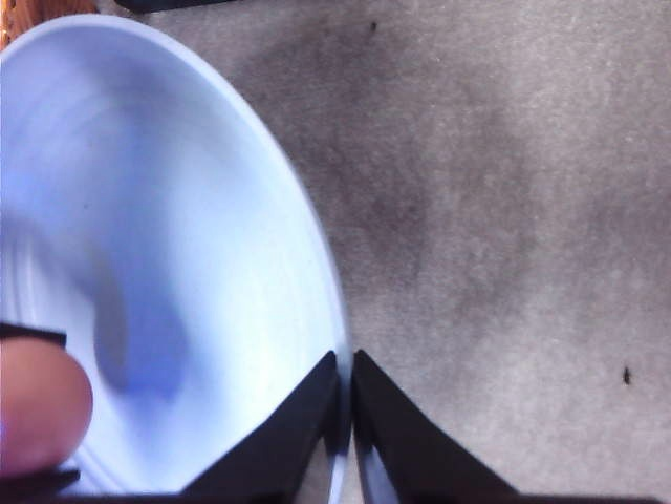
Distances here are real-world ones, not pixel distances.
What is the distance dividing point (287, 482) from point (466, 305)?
12.8 centimetres

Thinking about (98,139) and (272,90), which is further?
(272,90)

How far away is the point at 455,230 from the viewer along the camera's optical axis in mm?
186

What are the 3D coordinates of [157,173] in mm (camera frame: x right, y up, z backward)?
(-63, 26, -161)

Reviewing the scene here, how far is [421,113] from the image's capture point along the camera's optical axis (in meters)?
0.194

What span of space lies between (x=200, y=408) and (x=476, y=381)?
0.101m

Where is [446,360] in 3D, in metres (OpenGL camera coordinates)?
(0.040, -0.043, -0.186)

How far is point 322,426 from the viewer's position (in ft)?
0.279

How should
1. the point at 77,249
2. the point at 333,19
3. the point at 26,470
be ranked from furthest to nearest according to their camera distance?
1. the point at 333,19
2. the point at 77,249
3. the point at 26,470

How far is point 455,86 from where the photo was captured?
0.187 m

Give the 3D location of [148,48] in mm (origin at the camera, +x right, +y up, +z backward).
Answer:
(-54, 55, -130)

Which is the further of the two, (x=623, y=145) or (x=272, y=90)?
(x=272, y=90)

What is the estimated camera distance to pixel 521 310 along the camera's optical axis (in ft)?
0.567

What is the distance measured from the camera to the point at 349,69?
0.211 meters

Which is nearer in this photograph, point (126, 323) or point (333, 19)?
point (126, 323)

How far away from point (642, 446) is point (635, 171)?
0.089 m

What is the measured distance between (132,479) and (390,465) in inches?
5.41

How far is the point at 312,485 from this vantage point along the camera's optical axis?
0.075 meters

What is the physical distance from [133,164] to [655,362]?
18.5 cm

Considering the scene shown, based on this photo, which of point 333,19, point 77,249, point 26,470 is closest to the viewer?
point 26,470

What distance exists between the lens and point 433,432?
0.082 meters

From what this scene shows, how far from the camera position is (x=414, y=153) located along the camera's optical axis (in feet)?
0.639

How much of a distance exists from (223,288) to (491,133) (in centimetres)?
11.3
